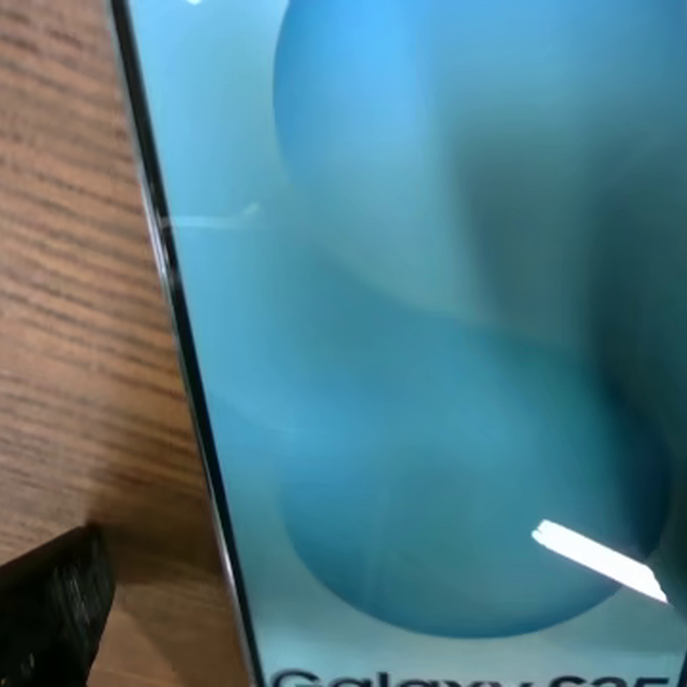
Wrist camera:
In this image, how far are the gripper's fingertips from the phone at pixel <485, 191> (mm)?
The phone at pixel <485, 191> sits 59 millimeters from the gripper's fingertips.
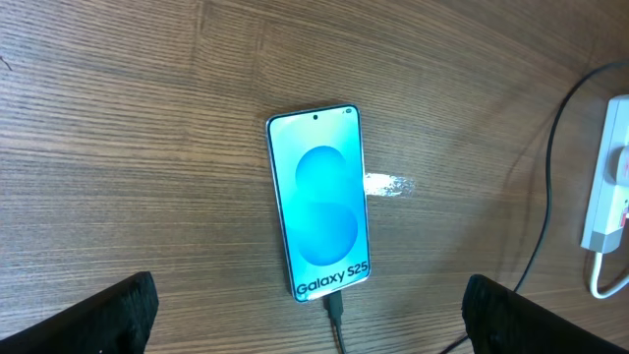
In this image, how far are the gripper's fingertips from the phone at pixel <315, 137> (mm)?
The phone at pixel <315, 137> sits 140 millimeters from the gripper's fingertips.
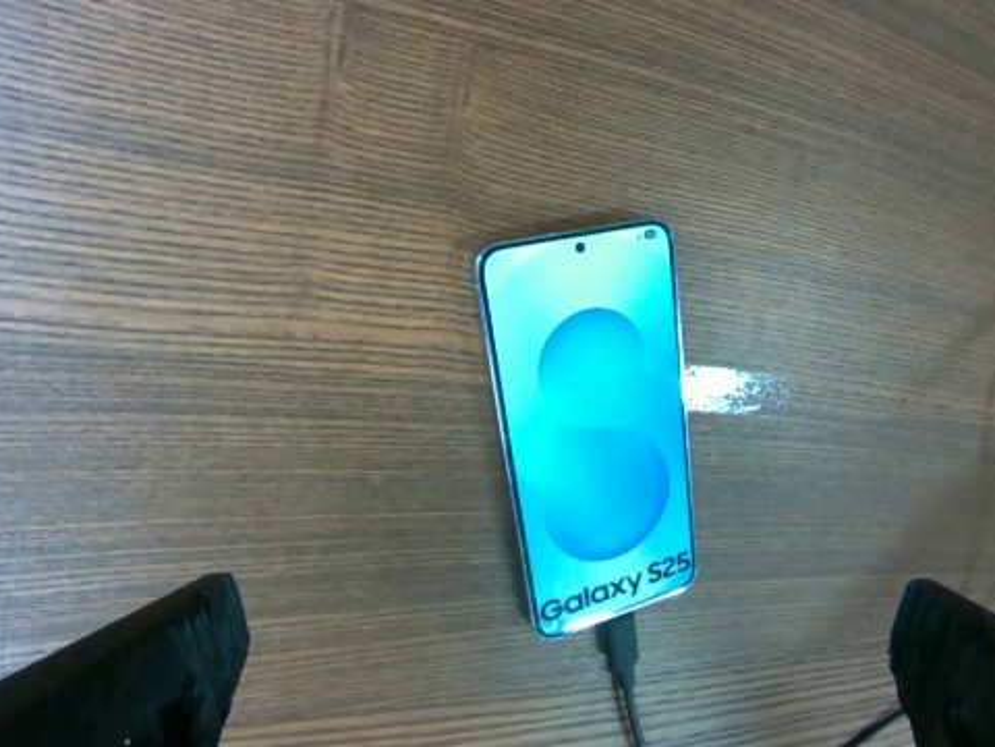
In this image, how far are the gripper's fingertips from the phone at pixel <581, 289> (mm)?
The phone at pixel <581, 289> sits 140 millimeters from the gripper's fingertips.
